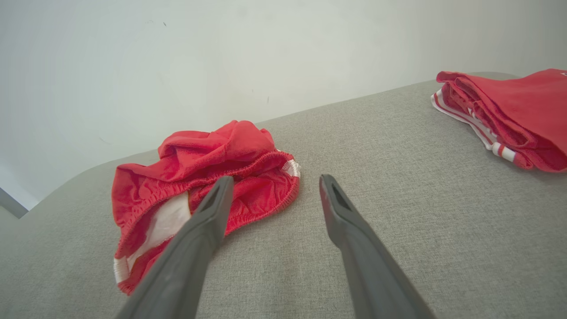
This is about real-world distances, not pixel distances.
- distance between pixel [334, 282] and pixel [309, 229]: 5 cm
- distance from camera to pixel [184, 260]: 6 cm
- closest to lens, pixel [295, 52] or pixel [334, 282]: Pixel [334, 282]
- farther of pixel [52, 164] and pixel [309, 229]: Pixel [52, 164]
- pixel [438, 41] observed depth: 51 cm
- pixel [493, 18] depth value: 47 cm
